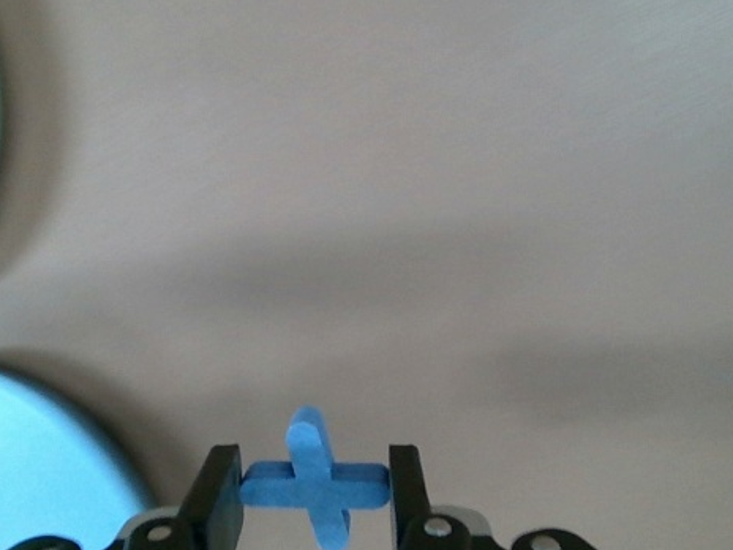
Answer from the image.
Out of pixel [337, 253] and the blue cross-shaped letter at [321, 501], closest to the camera is the blue cross-shaped letter at [321, 501].
Seen from the camera, pixel [90, 504] lies at a depth of 28 cm.
In camera coordinates, pixel [21, 369] has a depth of 28 cm.
In terms of distance to the camera, between pixel [37, 271] and pixel [240, 471] the larger belongs to pixel [37, 271].
